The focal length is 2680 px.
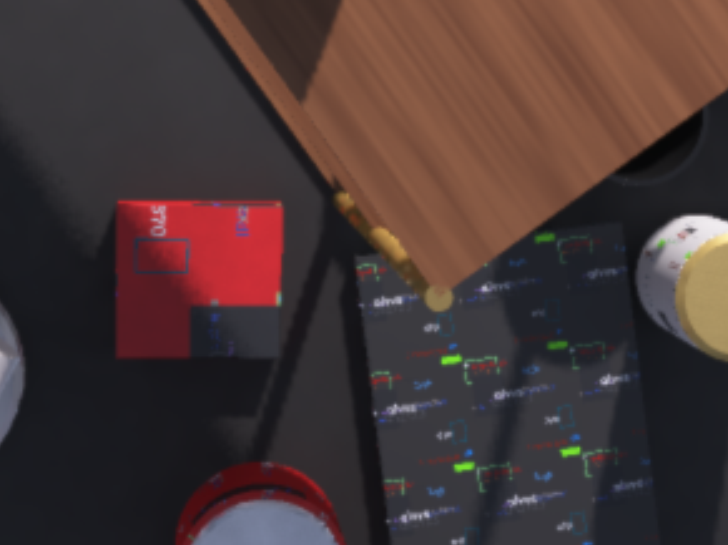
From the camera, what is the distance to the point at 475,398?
1.436 meters

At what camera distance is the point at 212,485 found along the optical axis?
1416mm

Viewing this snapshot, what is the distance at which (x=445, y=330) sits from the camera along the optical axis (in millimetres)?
1431

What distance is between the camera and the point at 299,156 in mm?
1437

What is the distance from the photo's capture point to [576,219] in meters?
1.451

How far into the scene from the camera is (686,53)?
0.913 m

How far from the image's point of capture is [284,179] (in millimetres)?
1437

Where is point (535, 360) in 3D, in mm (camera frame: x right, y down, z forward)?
(92, 47, 1436)

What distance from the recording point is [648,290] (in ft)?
4.640

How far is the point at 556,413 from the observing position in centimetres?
144.0
